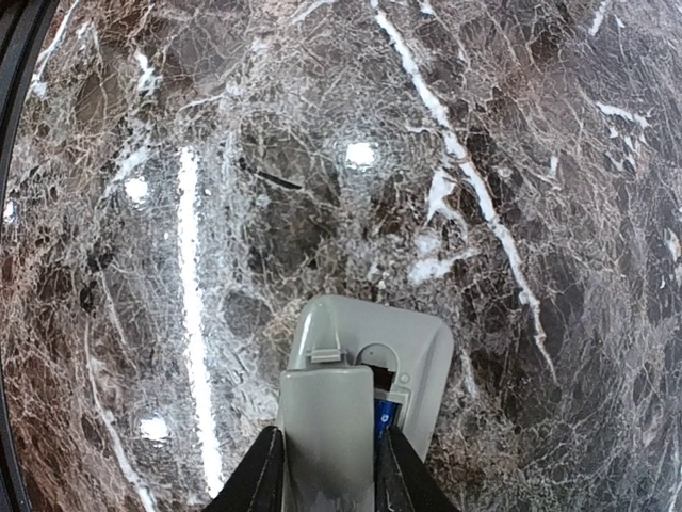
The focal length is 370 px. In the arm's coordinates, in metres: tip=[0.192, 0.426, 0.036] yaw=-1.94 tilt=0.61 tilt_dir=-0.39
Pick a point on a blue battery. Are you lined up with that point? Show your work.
Blue battery: at (385, 410)
Where the gripper would land if lowered vertically: (332, 442)
Offset right in the image ≈ 0.014 m
Offset up in the image ≈ 0.010 m
Image right, in the arm's axes = (cos(yaw), sin(yaw)) = (cos(-1.94), sin(-1.94)) = (-0.361, -0.933)
Image up, in the arm's axes = (-sin(yaw), cos(yaw)) = (0.933, -0.361)
Move = offset right × image right + offset up × image up = 0.014 × (-0.361, -0.933) + 0.010 × (0.933, -0.361) = (0.004, -0.017) m
Goal = tip + move = (0.192, 0.426) + (0.004, -0.017) = (0.196, 0.409) m
Distance to move = √(0.004² + (-0.017)²) = 0.017 m
Lined up (within 0.02 m)? 0.017 < 0.02, so yes
